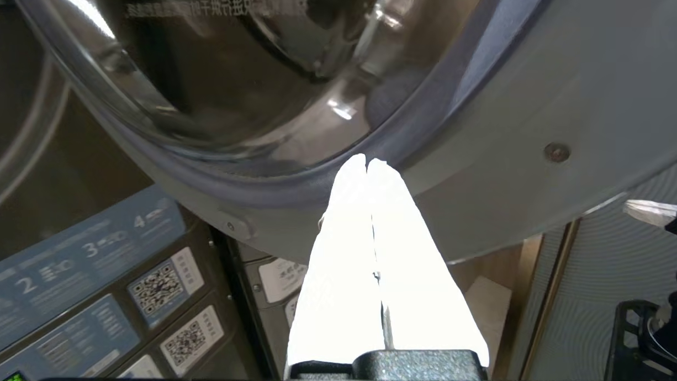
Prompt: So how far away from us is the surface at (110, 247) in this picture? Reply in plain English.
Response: Seen from the camera, the surface at (110, 247) lies at a depth of 46.8 cm.

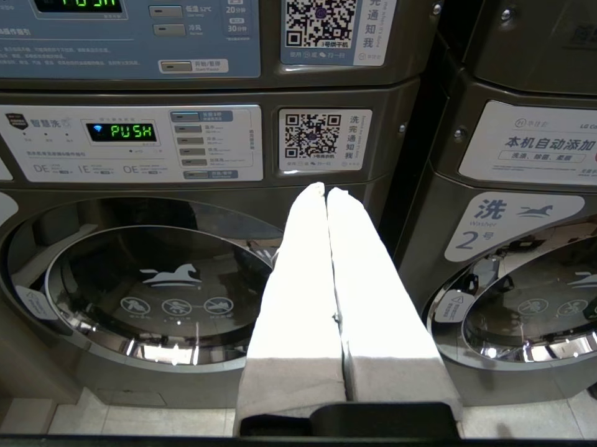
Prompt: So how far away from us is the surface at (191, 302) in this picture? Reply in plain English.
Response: Seen from the camera, the surface at (191, 302) lies at a depth of 73.1 cm.

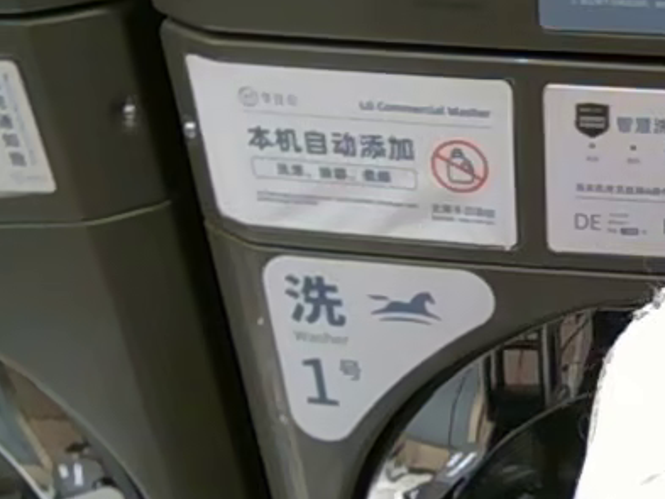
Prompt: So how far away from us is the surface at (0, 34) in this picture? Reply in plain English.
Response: Seen from the camera, the surface at (0, 34) lies at a depth of 71.5 cm.

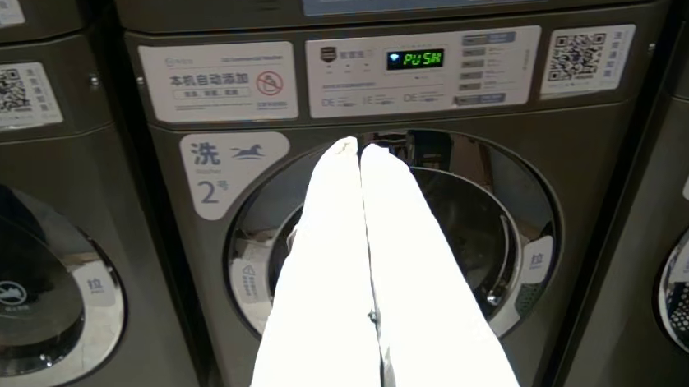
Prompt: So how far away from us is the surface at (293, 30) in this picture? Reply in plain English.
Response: Seen from the camera, the surface at (293, 30) lies at a depth of 63.4 cm.

